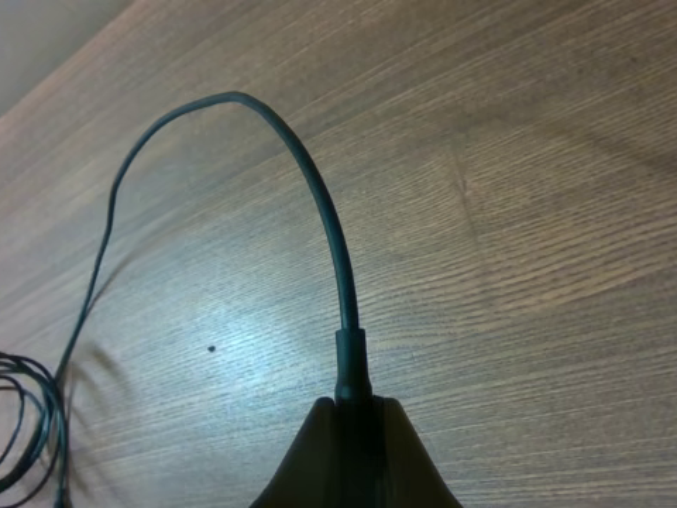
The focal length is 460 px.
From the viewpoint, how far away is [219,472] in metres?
0.293

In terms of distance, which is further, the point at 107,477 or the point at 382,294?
the point at 107,477

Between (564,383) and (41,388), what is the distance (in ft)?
1.340

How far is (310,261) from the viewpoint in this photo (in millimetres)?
286

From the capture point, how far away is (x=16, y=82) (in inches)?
20.37

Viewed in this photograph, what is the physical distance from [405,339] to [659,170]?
5.72 inches

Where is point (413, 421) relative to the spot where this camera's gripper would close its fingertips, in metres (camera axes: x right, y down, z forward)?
(0.035, 0.052, 0.141)

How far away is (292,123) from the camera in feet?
1.028

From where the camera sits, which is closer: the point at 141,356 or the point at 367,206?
the point at 367,206

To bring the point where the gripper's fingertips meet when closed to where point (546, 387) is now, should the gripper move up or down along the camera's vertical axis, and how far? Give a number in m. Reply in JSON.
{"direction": "down", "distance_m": 0.027}

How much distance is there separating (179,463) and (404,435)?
0.939 ft

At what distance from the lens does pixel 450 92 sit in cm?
25.7

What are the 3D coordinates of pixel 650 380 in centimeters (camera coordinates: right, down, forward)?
(13.3, 5.4, 18.7)

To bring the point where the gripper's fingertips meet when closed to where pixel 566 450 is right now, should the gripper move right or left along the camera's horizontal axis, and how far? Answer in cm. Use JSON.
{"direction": "right", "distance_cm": 9.7}

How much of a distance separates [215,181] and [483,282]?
0.209 meters

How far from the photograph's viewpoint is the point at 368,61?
0.290m

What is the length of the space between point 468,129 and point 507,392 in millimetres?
139

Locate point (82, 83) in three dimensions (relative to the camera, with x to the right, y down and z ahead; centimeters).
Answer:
(-25.2, -16.8, 46.1)

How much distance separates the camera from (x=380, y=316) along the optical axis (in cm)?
25.6

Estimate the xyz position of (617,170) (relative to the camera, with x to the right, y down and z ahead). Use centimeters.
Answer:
(13.1, -3.9, 20.7)

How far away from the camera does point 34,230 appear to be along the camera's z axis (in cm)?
45.8

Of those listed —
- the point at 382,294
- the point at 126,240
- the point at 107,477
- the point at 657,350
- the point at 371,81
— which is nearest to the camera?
the point at 657,350

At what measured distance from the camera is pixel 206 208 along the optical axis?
0.341 meters

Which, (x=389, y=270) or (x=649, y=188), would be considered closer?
(x=649, y=188)

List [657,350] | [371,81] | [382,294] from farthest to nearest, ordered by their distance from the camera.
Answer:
[371,81]
[382,294]
[657,350]

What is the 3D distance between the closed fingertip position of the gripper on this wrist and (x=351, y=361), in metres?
0.012

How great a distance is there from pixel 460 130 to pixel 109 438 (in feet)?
1.088
